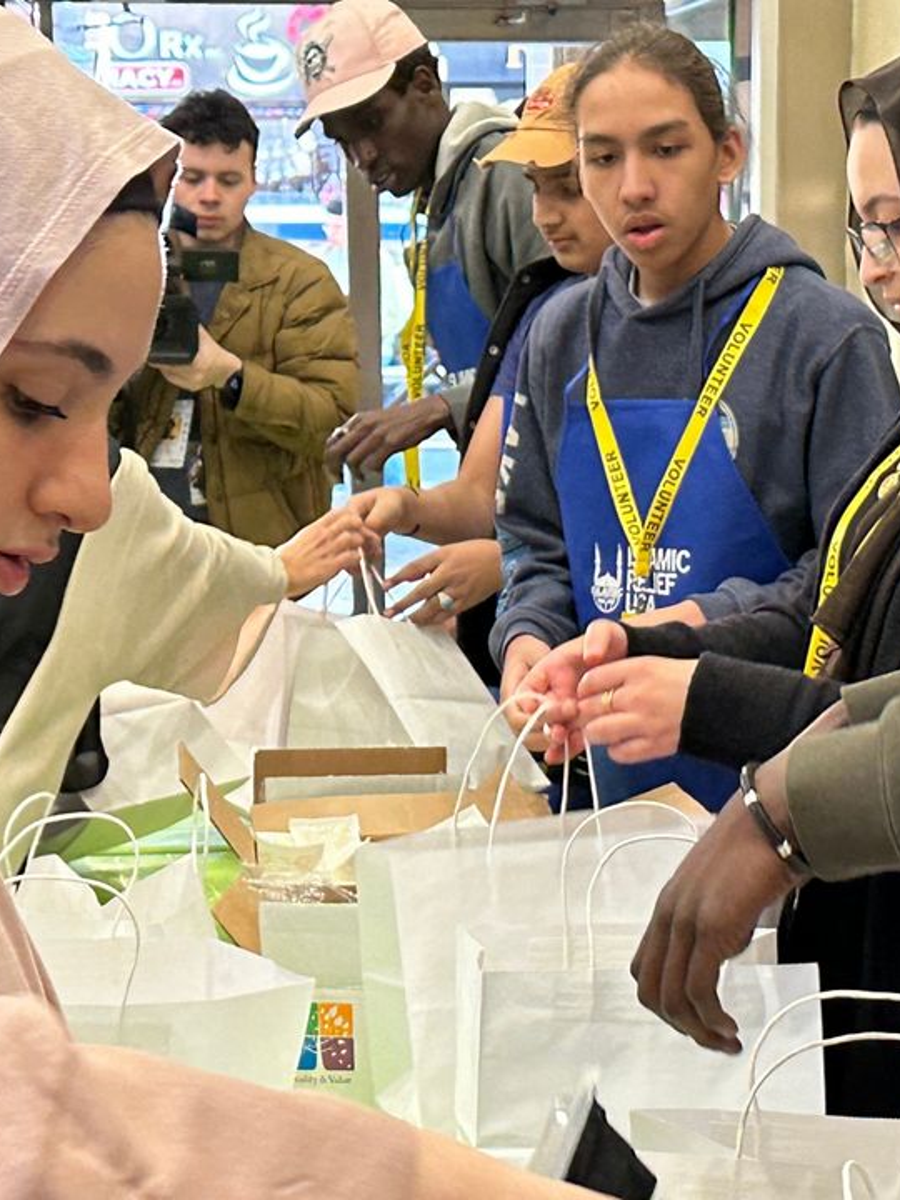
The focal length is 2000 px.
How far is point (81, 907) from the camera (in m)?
1.996
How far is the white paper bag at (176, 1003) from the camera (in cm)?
172.1
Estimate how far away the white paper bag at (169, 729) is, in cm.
278.7
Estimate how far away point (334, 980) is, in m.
1.961
